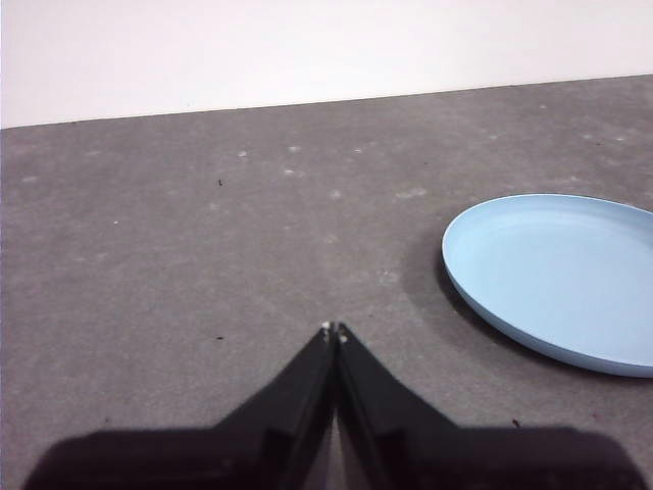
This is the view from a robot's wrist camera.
<question>dist the plate at (556, 279) to the point at (71, 344)?</question>
<answer>around 0.338 metres</answer>
<question>Please determine how far apart the point at (476, 49) and the point at (28, 107) are.</question>
<answer>around 0.709 metres</answer>
<question>How far is the point at (634, 118) from the point at (253, 121)?</question>
<answer>around 0.548 metres</answer>
<question>Checking: how far is the point at (593, 98) from my camera right now?</question>
<answer>around 0.750 metres</answer>
<question>Please tell me whether the plate at (556, 279) or the point at (476, 49) is farther from the camera.</question>
<answer>the point at (476, 49)</answer>
